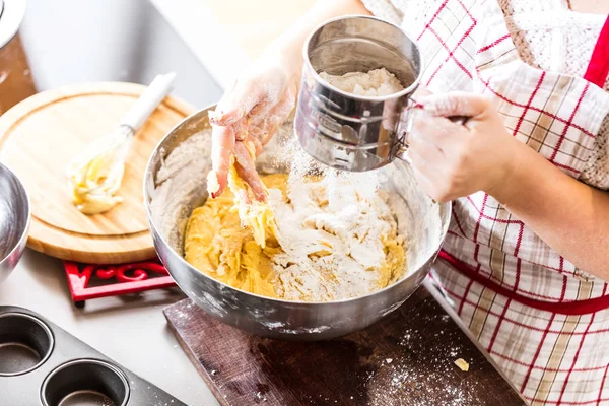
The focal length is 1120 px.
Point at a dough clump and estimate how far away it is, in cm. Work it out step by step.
Location: (300, 241)
Endpoints: (185, 243), (402, 241)
Span in the image = sqrt((402 - 185)^2 + (243 - 241)^2) = 217 px
True span: about 20.3 cm
Depth = focal length * true span / span in the image = 1120 * 20.3 / 217 = 104.8 cm
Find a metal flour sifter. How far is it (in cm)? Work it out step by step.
Location: (353, 114)
Endpoints: (345, 168), (367, 16)
Span in the image = sqrt((367 - 345)^2 + (168 - 16)^2) = 154 px
True span: about 12.0 cm
Depth = focal length * true span / span in the image = 1120 * 12.0 / 154 = 87.3 cm
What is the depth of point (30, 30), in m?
1.295
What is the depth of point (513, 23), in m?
0.991
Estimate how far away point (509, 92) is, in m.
0.977
